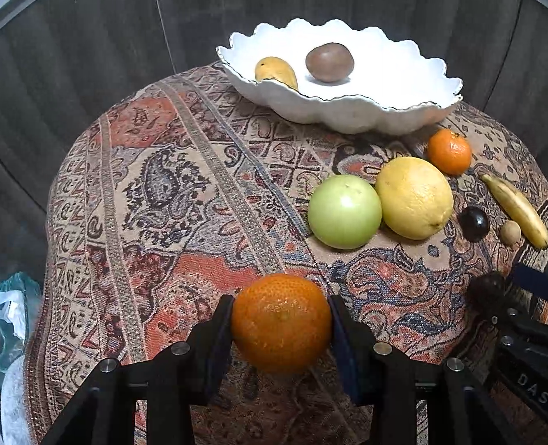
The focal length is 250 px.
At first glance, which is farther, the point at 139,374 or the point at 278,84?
the point at 278,84

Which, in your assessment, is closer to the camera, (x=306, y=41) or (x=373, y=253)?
(x=373, y=253)

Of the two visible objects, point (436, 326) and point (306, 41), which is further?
point (306, 41)

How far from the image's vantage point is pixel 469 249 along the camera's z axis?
0.158m

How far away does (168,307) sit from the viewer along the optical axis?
144 millimetres

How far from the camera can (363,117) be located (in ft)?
0.579

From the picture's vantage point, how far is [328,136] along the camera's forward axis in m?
0.218

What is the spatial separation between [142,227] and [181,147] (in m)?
0.095

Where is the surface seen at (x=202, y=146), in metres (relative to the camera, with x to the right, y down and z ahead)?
(-0.070, -0.074, 0.232)

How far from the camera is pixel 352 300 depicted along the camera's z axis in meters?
0.145

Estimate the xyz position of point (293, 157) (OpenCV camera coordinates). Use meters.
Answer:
(0.017, -0.057, 0.216)

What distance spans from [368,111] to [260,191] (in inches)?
4.12

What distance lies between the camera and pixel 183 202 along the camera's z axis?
0.625 ft

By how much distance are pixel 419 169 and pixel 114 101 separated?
0.490 meters

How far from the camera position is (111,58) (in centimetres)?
29.8

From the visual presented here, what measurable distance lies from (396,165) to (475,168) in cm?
15.4

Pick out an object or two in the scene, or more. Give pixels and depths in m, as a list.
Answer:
- yellow grapefruit (414, 197): 0.136 m
- white scalloped bowl (366, 111): 0.167 m
- patterned tabletop (169, 212): 0.186 m
- kiwi (329, 62): 0.261 m
- small yellow fruit (276, 72): 0.241 m
- green apple (344, 210): 0.141 m

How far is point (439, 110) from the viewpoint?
0.178 metres
